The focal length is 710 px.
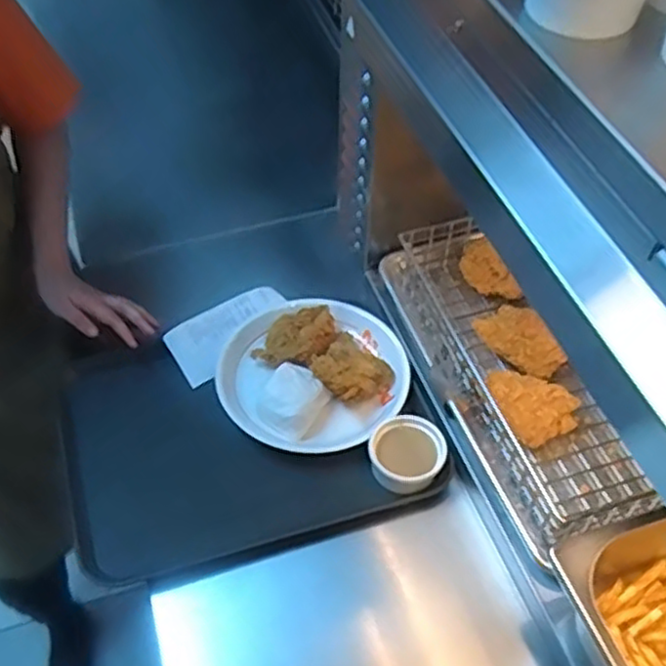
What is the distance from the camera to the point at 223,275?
40.80 inches

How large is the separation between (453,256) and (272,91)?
0.88 meters

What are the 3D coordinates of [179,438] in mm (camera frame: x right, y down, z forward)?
(-177, 122, 804)

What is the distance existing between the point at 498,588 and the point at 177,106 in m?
1.44

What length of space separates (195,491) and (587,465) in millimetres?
421

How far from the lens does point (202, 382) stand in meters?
0.84

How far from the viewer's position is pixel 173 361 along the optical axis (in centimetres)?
84.9

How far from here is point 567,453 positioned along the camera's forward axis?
2.444 feet

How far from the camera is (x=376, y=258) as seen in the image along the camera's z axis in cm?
92.0

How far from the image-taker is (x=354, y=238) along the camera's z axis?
928 mm

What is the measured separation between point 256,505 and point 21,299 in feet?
1.44

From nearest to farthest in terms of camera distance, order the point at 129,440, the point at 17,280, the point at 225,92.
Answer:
the point at 129,440 → the point at 17,280 → the point at 225,92

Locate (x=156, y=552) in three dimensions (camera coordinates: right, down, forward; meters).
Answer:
(-0.183, 0.227, 0.713)

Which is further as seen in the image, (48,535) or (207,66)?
(207,66)

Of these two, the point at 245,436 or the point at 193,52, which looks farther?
the point at 193,52

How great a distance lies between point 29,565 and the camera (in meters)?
1.22

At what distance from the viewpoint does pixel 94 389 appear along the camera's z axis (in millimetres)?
833

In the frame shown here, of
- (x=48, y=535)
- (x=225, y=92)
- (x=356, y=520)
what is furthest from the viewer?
(x=225, y=92)

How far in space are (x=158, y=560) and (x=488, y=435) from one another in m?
0.37

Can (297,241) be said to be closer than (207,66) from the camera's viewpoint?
Yes

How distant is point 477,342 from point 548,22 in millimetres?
404

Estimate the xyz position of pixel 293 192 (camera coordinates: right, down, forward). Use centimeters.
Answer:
(-8.2, -28.4, 151.5)

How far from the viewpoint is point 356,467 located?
2.493 ft
